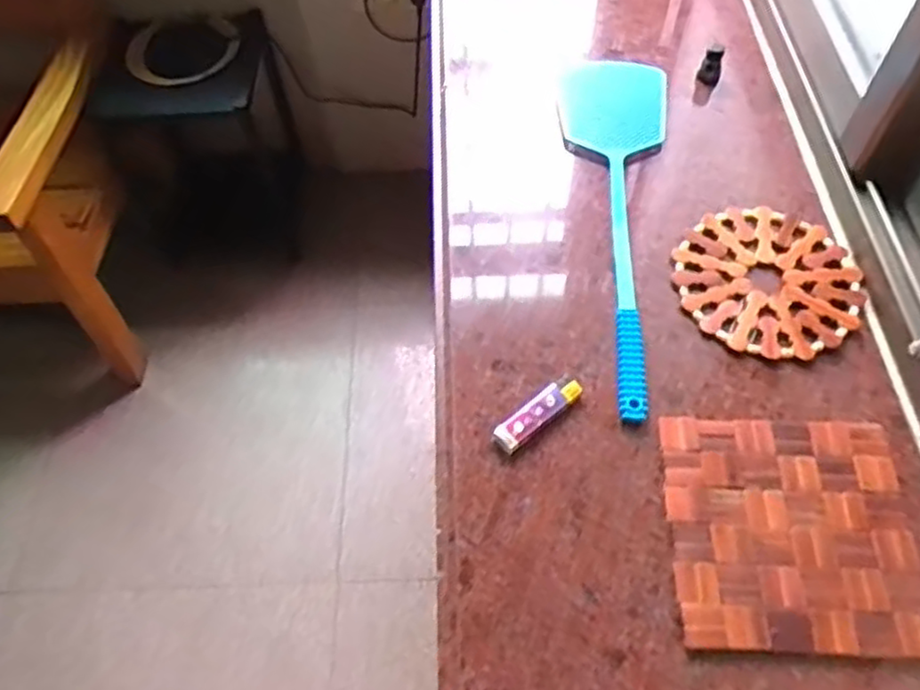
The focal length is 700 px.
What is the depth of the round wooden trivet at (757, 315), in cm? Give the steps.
Endpoints: (671, 280), (862, 280)
Actual span ≈ 17.2 cm
Span in the image = 862 - 671 = 191 px
Depth = focal length × actual span / span in the image = 700 × 17.2 / 191 = 63.0 cm
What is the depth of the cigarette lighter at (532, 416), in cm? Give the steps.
Endpoints: (497, 446), (577, 380)
Actual span ≈ 8.3 cm
Span in the image = √((577 - 497)² + (446 - 380)²) = 104 px
Depth = focal length × actual span / span in the image = 700 × 8.3 / 104 = 55.9 cm
